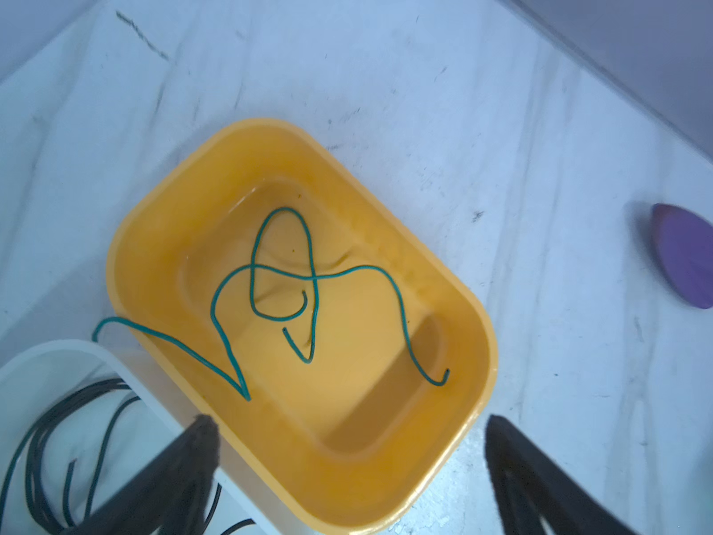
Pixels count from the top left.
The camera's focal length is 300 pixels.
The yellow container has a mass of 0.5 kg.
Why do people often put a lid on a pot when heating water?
A lid traps heat, so the water comes to the boil faster.

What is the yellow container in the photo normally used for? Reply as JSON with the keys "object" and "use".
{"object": "yellow container", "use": "holding and storing small items"}

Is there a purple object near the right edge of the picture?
Yes, a purple object is near the right edge.

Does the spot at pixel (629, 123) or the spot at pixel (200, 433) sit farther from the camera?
I'd go with the spot at pixel (629, 123).

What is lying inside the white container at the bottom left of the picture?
Dark cables or cords

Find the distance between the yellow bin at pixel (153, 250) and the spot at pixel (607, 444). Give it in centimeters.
Around 38.6 centimeters, point to point.

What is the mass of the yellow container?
The yellow container has a mass of 0.5 kg.

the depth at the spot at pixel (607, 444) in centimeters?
That's 25.2 centimeters.

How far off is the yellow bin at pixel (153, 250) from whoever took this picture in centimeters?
Maybe 21.6 centimeters.

